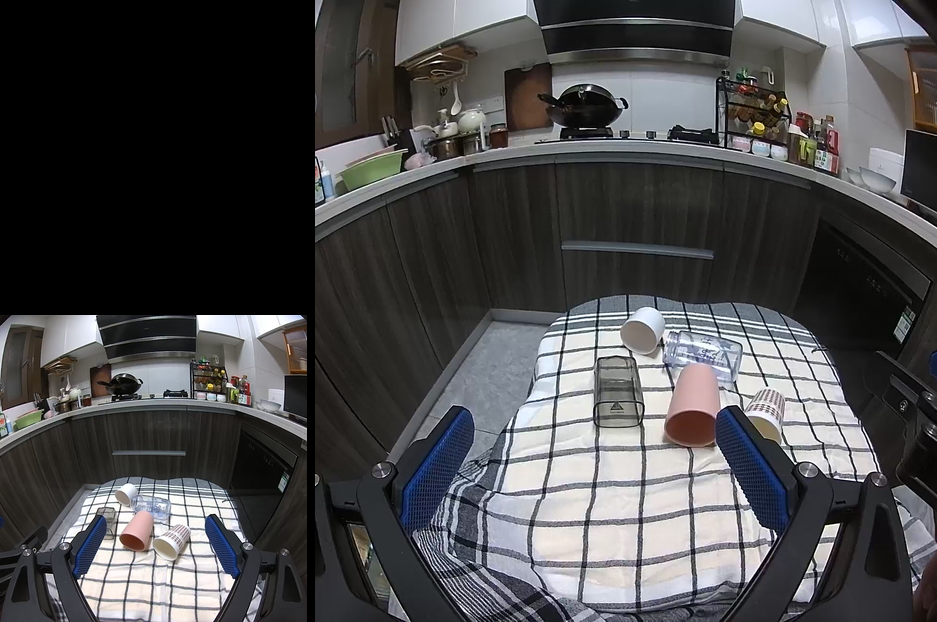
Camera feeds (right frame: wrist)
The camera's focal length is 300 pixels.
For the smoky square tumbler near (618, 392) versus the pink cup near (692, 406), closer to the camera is the pink cup.
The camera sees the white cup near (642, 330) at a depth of 50.3 cm.
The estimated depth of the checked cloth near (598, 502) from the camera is 29.2 cm.
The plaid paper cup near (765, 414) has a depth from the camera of 33.1 cm.
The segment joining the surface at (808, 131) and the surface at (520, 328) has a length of 172.4 cm.
